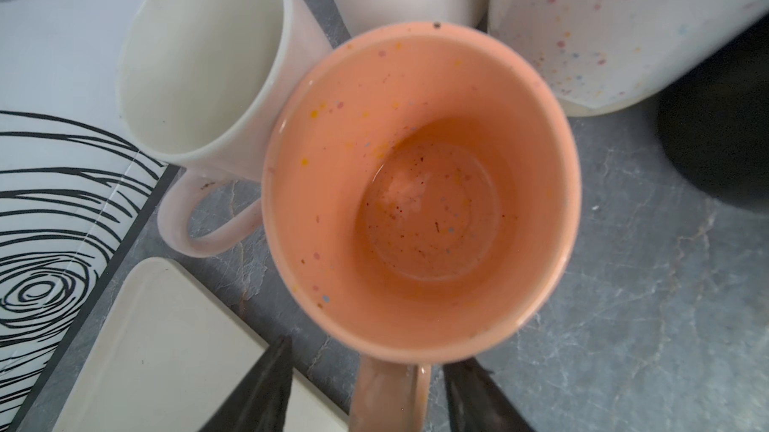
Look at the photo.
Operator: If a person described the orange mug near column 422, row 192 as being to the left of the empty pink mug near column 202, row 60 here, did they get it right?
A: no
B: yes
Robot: A
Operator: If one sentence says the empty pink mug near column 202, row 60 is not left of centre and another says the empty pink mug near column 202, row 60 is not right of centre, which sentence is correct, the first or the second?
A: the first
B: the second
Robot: B
